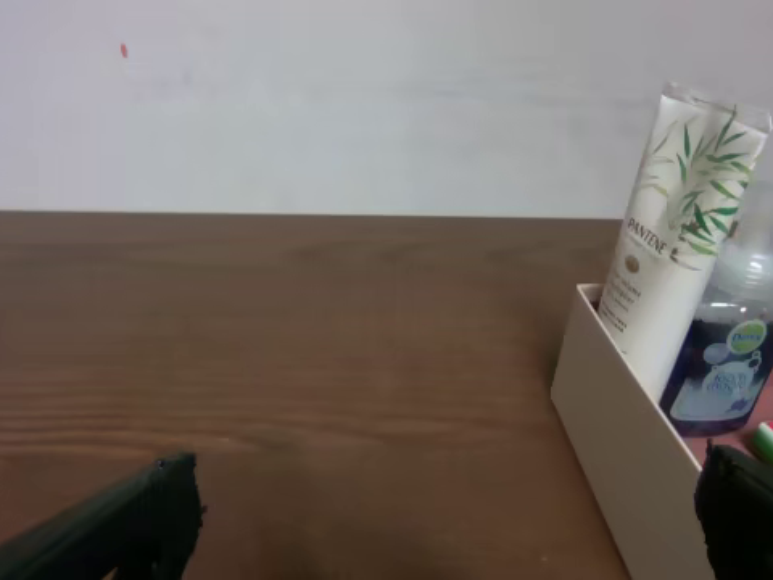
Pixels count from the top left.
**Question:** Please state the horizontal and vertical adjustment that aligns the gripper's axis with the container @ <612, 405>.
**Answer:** 0.090 metres to the right, 0.099 metres down

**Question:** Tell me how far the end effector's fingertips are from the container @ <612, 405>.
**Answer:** 0.197 metres

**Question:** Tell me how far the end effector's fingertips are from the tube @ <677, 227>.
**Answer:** 0.198 metres

